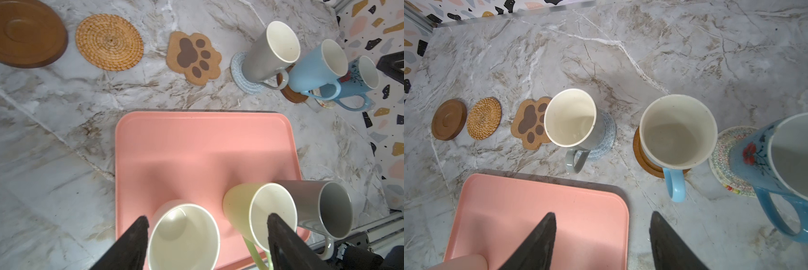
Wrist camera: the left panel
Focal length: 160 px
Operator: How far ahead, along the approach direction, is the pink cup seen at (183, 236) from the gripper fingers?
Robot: 0.101 meters
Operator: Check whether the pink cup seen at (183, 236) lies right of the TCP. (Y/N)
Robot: N
